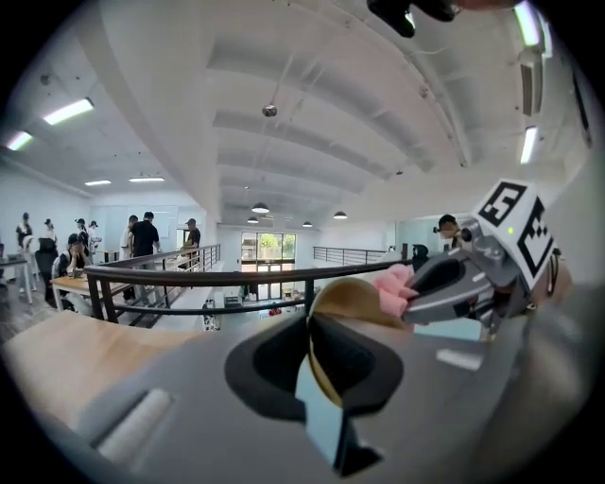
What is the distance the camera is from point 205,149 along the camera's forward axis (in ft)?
8.375

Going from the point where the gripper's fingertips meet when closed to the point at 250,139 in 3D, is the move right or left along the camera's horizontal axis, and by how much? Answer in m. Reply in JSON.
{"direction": "left", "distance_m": 1.540}

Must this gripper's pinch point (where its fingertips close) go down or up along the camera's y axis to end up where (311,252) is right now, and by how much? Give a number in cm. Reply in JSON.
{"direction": "down", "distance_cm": 56.9}

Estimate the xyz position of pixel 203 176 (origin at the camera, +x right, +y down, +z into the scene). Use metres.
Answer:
(-2.631, -1.678, 2.988)

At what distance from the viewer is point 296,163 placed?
465.8 centimetres

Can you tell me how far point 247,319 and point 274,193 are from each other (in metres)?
6.135

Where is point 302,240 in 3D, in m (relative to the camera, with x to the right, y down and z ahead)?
(-0.227, -0.080, 7.987)

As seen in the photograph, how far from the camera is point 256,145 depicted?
3.548 m

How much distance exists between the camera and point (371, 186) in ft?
19.491

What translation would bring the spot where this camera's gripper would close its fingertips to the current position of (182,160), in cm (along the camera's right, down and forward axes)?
(-195.1, -133.8, 152.5)

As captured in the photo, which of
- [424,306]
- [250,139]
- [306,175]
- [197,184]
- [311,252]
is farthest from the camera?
[311,252]

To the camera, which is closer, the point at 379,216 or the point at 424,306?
the point at 424,306

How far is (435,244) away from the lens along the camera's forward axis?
5121 mm

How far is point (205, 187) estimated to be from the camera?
11.219ft

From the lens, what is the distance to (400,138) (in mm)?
2827

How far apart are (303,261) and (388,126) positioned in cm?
699.4

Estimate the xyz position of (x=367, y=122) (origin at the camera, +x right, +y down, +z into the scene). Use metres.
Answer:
(1.266, -2.523, 2.354)

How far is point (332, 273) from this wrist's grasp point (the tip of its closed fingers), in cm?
107.0

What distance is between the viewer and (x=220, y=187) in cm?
528.9

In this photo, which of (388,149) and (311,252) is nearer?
(388,149)

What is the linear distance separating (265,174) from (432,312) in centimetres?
592.1

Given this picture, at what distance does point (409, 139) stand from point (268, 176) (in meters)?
4.846

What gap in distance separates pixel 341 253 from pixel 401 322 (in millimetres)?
7251

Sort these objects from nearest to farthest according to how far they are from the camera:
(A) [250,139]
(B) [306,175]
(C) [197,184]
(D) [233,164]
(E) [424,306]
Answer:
(E) [424,306]
(C) [197,184]
(A) [250,139]
(D) [233,164]
(B) [306,175]

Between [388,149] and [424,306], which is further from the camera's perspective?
[388,149]

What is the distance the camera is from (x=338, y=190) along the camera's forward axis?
21.851 ft

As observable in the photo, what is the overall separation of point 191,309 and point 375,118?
4.163 metres
